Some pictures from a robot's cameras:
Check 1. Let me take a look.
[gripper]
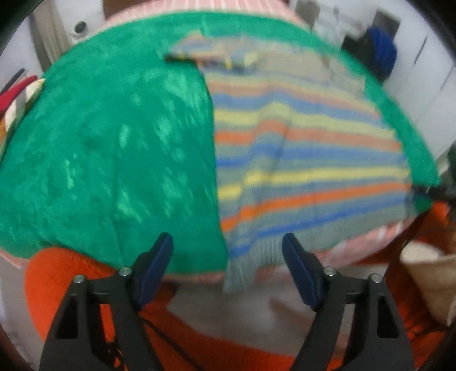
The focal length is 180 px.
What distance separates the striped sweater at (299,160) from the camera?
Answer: 16.0 centimeters
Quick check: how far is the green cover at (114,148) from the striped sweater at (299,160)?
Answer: 18.2 centimeters
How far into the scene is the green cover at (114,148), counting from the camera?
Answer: 14.3 centimeters
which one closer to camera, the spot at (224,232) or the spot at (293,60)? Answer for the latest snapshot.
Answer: the spot at (224,232)
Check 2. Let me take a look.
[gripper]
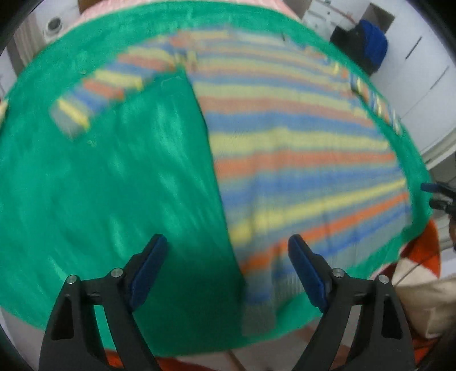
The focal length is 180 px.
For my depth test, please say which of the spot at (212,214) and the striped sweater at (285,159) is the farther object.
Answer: the striped sweater at (285,159)
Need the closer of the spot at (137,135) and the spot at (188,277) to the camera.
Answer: the spot at (188,277)
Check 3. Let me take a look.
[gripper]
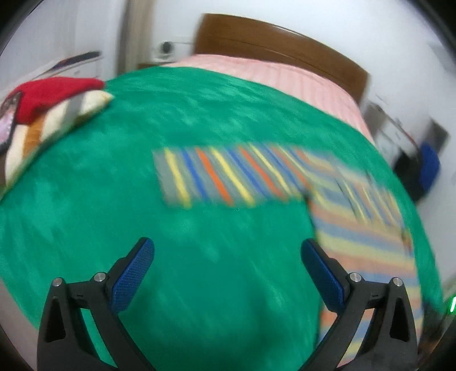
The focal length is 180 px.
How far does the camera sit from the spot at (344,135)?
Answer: 67.3 centimeters
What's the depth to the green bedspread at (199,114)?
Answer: 40.5 centimeters
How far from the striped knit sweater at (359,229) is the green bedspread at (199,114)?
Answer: 43.7 centimeters
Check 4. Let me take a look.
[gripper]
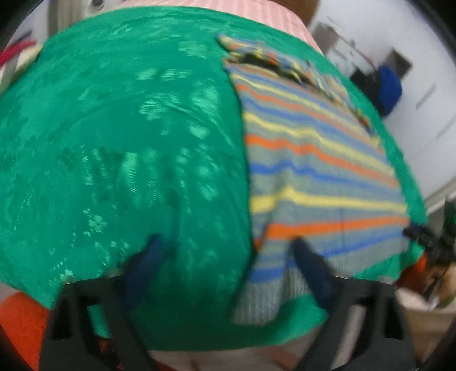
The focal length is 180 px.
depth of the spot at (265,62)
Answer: 23.8 centimeters
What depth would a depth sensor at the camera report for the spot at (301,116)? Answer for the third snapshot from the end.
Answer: 22.8 centimeters
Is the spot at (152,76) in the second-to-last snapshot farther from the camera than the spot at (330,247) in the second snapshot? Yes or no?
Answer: yes
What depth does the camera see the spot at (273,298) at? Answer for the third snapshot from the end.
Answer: 13.7 centimeters
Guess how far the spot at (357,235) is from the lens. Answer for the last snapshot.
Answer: 14.3 centimeters
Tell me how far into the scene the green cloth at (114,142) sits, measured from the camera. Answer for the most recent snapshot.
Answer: 10.6 centimeters
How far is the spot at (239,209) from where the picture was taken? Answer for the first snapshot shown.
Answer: 13.5 centimeters
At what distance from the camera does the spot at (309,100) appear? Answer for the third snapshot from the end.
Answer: 25.0 centimeters
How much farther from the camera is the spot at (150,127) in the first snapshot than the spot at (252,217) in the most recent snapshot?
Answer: 4.1 centimeters
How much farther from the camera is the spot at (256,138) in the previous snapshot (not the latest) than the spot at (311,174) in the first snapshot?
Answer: 22.8 centimeters
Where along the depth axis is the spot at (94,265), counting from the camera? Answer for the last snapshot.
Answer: 7.4 centimeters
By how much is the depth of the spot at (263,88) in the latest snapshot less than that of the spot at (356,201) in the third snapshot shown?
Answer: 13.3 centimeters
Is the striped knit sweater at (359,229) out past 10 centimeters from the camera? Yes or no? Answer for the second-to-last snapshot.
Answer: yes
